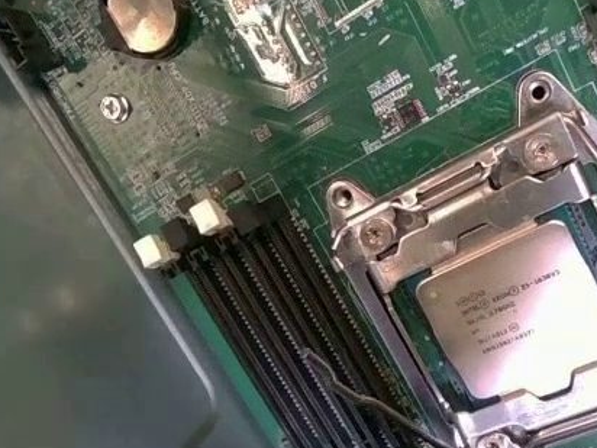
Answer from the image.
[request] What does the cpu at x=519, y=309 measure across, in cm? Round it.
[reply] ~4 centimeters.
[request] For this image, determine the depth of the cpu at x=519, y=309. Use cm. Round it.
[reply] ~15 centimeters.
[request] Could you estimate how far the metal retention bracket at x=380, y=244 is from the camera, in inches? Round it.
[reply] ~6 inches.
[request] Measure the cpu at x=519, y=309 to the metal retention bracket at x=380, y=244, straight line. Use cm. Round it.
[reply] ~4 centimeters.
